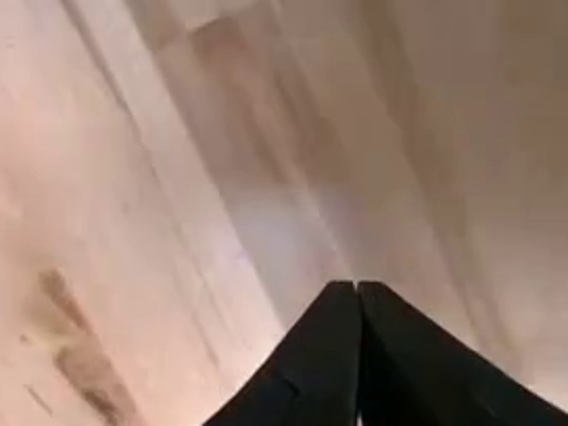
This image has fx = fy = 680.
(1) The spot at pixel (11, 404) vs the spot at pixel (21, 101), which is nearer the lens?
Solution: The spot at pixel (21, 101)
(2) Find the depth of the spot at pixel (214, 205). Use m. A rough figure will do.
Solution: 0.16 metres
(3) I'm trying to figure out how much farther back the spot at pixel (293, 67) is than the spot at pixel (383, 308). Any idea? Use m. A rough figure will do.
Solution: 0.06 metres
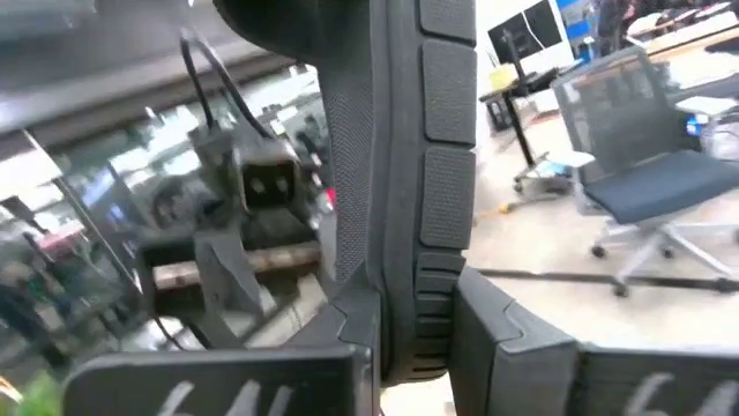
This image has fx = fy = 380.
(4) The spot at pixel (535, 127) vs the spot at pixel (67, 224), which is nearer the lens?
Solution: The spot at pixel (67, 224)
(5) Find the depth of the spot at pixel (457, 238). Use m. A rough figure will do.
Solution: 0.09 metres
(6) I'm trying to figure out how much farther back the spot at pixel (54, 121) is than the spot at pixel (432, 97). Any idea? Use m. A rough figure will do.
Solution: 2.90 metres
